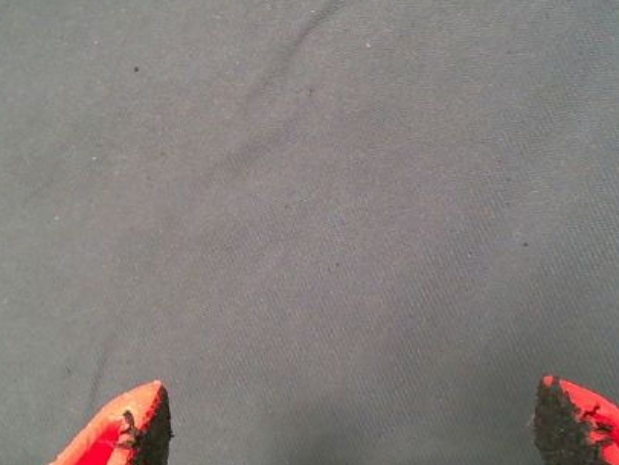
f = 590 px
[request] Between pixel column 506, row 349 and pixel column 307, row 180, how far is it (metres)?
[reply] About 0.072 metres
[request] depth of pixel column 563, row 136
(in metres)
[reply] About 0.158 metres
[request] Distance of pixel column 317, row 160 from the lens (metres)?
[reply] About 0.167 metres
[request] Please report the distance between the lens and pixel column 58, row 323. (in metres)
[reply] About 0.176 metres
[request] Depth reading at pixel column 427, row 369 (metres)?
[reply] About 0.161 metres
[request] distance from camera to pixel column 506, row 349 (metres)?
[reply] About 0.158 metres
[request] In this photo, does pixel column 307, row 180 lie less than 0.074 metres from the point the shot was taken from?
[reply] Nope
